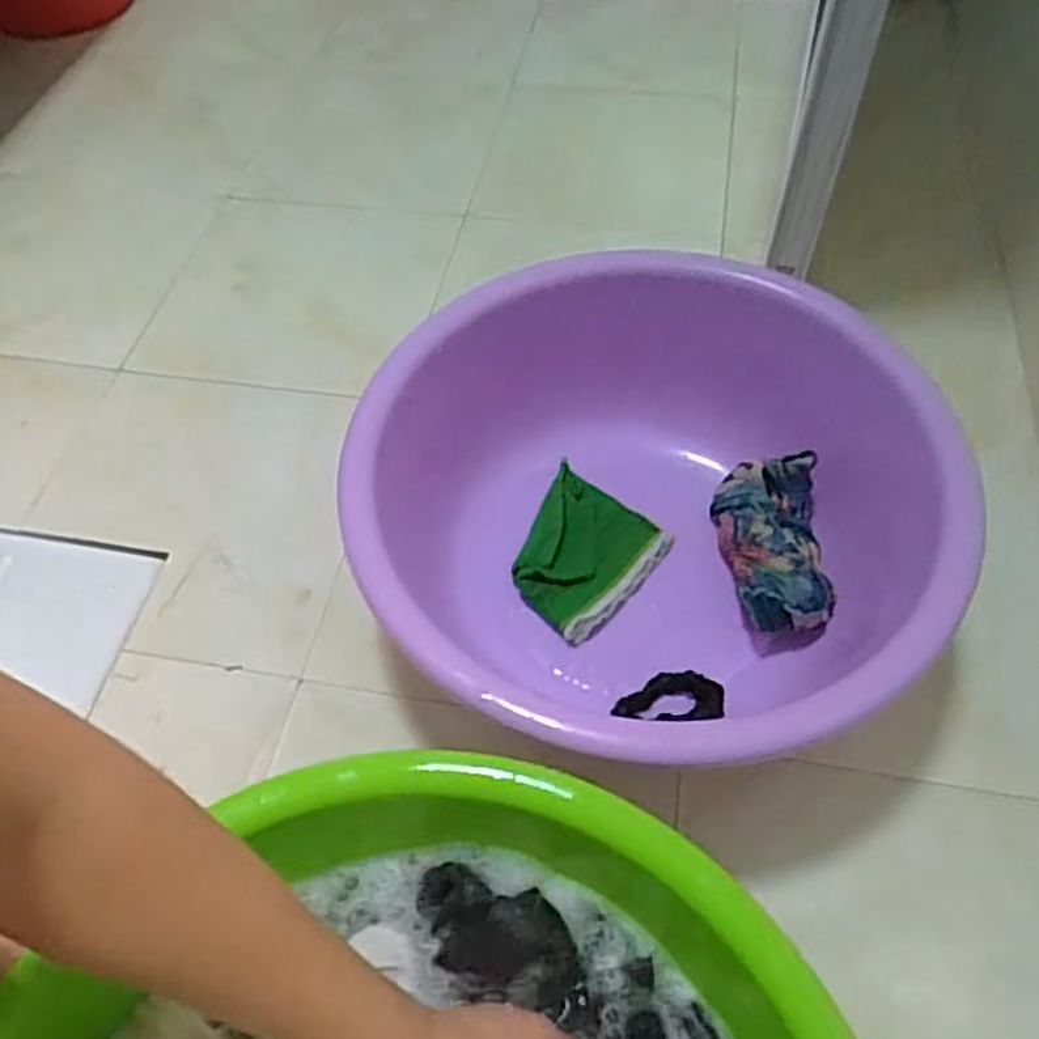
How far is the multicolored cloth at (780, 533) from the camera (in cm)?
69.9
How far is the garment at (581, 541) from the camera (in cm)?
73.1
